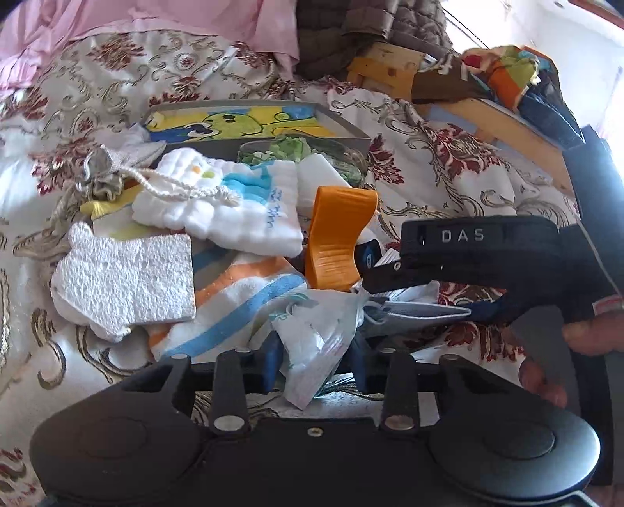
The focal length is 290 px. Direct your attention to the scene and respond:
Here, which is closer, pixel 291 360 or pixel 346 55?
pixel 291 360

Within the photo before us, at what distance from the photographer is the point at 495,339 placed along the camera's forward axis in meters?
0.207

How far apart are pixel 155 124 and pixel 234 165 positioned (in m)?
0.340

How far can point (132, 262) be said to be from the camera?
5.94 inches

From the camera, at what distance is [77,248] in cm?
13.8

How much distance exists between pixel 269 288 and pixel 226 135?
37.2 centimetres

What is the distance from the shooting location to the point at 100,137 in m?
0.331

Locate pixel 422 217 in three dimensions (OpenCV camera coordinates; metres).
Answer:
(0.139, -0.068, 0.362)

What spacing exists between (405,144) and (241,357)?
475 mm

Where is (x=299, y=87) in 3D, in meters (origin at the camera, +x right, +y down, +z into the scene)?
(-0.048, -0.510, 0.705)

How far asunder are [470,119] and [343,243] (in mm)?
505

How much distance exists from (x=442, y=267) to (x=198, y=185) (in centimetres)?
17.2

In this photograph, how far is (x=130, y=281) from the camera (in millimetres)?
147

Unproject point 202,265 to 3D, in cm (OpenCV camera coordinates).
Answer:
(-7.5, -0.3, 18.2)

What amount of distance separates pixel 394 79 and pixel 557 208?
0.528 meters

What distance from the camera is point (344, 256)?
21.8 cm

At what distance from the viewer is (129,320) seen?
0.140 meters

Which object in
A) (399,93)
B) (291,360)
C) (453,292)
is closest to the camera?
(291,360)

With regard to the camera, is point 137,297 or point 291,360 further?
point 137,297

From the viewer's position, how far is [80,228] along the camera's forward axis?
0.467ft

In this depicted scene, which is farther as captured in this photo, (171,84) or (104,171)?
(171,84)

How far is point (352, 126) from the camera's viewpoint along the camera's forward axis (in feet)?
1.519

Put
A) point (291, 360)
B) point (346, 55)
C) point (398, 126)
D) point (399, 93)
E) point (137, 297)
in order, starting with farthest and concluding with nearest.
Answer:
1. point (346, 55)
2. point (399, 93)
3. point (398, 126)
4. point (137, 297)
5. point (291, 360)
